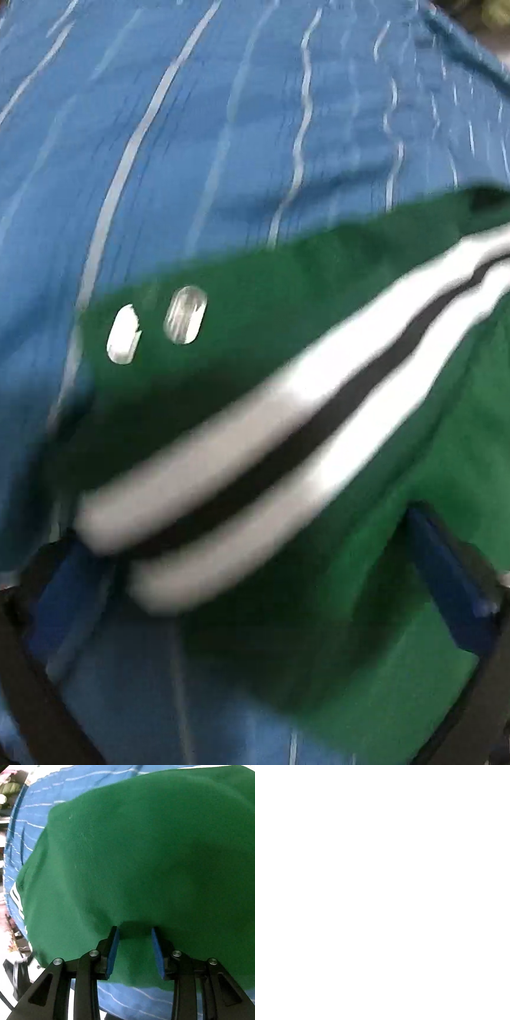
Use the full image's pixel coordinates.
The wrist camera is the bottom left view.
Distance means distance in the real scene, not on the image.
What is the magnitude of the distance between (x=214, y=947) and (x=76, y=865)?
0.161 meters

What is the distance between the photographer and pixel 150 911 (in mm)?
103

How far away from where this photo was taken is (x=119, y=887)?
0.109 meters

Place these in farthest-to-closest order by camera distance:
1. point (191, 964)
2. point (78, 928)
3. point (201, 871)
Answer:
point (78, 928) → point (201, 871) → point (191, 964)

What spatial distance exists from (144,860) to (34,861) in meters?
0.172

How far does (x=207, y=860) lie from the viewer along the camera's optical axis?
84 millimetres

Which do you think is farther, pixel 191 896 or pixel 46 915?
pixel 46 915

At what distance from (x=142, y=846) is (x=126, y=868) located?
0.024 metres

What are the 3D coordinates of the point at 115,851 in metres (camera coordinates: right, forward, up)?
(-0.012, 0.108, 0.037)

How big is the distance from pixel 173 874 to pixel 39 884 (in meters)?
0.181

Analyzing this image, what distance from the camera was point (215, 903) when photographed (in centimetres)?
8.3

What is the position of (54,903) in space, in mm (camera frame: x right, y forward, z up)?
(-96, 140, -13)

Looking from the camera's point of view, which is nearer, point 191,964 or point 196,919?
point 191,964

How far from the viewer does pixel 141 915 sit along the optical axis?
106mm

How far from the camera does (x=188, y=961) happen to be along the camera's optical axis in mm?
61

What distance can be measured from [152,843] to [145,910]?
0.059 meters

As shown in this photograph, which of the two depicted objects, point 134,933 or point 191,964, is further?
point 134,933

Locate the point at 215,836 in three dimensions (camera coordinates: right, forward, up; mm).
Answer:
(76, 79, 51)

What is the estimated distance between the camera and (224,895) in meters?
0.080

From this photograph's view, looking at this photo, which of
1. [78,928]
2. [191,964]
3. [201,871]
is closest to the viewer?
[191,964]

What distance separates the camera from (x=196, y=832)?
0.277 feet

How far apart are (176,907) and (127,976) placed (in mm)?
96

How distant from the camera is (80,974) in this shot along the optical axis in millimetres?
54
